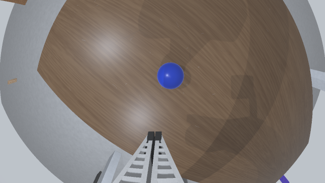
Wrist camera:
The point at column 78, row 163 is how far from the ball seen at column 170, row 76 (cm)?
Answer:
Approx. 244.5 centimetres
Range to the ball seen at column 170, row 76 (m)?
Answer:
Approx. 0.150 metres
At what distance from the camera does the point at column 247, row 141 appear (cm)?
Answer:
Approx. 23.7 centimetres
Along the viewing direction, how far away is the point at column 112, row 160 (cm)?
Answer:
Approx. 115.2 centimetres
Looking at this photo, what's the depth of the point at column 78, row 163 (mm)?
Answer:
Approx. 1462 millimetres
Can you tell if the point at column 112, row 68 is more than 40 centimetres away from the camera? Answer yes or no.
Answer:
No
